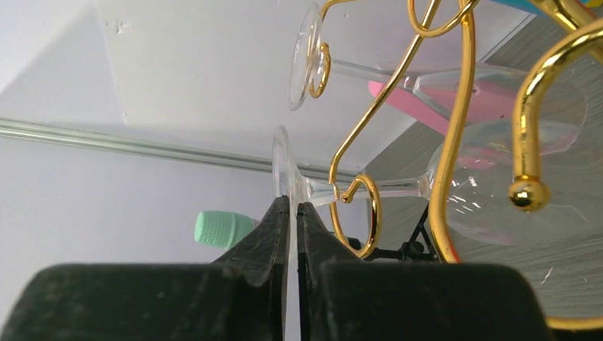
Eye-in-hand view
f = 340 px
Tell me how much more distant point (129, 164) is than point (571, 21). In cm, please. Answer in JSON.
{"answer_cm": 67.5}
Distance from point (179, 165) to point (392, 173), in cm? Answer in JSON.
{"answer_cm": 51.1}
closer to camera: point (551, 314) or point (199, 109)? Answer in JSON.
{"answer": "point (551, 314)"}
point (335, 38) or point (392, 173) nearer to camera
Answer in JSON.
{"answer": "point (335, 38)"}
I'd like the distance from the camera to point (179, 165). In cm, please. Answer in JSON.
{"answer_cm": 83.7}
what's the real distance point (199, 109) to point (129, 164)
In cm, please. Answer in JSON.
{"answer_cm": 24.8}
Now find how far point (551, 314) is from point (335, 38). In cm, please. Answer in JSON.
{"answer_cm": 46.0}
